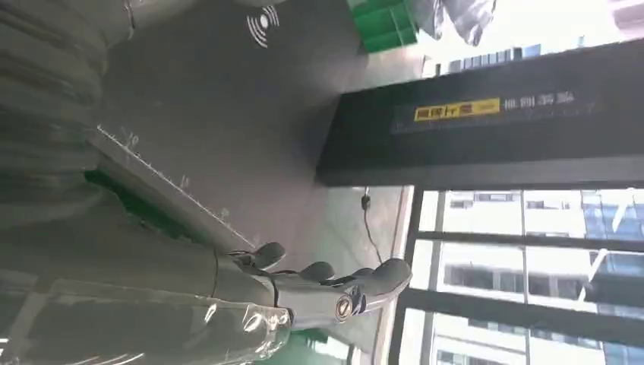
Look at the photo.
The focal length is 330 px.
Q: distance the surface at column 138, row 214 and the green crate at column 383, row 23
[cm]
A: 46.2 cm
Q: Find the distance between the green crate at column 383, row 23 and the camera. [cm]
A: 51.9 cm
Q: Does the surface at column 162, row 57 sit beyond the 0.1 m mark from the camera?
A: Yes
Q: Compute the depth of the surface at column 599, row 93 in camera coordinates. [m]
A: 0.289 m
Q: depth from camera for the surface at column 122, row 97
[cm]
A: 20.5 cm
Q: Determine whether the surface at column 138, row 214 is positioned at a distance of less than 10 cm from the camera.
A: No
